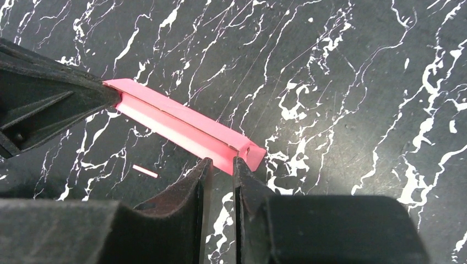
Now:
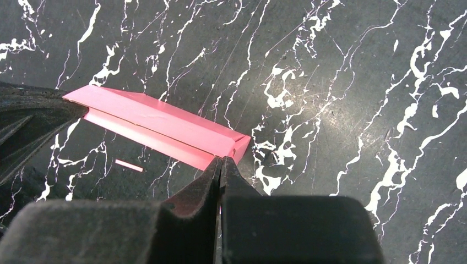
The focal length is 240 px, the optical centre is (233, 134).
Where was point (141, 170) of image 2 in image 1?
[156, 176]
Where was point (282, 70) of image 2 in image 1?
[296, 85]
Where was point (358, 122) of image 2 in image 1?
[372, 135]
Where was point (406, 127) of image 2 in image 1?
[422, 142]
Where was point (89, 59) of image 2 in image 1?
[123, 73]
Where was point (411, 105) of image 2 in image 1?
[426, 120]
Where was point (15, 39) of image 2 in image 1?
[64, 57]
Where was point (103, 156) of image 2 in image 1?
[122, 161]
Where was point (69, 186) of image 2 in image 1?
[87, 189]
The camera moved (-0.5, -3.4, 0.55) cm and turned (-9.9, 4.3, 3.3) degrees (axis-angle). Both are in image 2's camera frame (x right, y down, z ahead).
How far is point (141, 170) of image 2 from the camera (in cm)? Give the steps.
In image 1: (156, 176)
Lens distortion: small
With the camera's turn undone = (156, 176) rotated by (9.9, -4.3, -3.3) degrees = (138, 140)
Shift in y = 140 - 170 = -30 px
Pixels from centre = 140 - 134 = 6 px
Depth = (focal length × move down - pixels from centre × move ahead) / shift = (240 × (-3.4) - 6 × 0.55) / (-30) = (-816 - 3.3) / (-30) = -819.3 / (-30) = 27.3 cm
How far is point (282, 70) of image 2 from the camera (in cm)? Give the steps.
In image 1: (296, 85)
Lens distortion: small
With the camera's turn undone = (296, 85) rotated by (9.9, -4.3, -3.3) degrees = (276, 38)
Shift in y = 38 - 70 = -32 px
Pixels from centre = 38 - 134 = -96 px
Depth = (focal length × move down - pixels from centre × move ahead) / shift = (240 × (-3.4) - (-96) × 0.55) / (-32) = (-816 - (-52.8)) / (-32) = -763.2 / (-32) = 23.9 cm
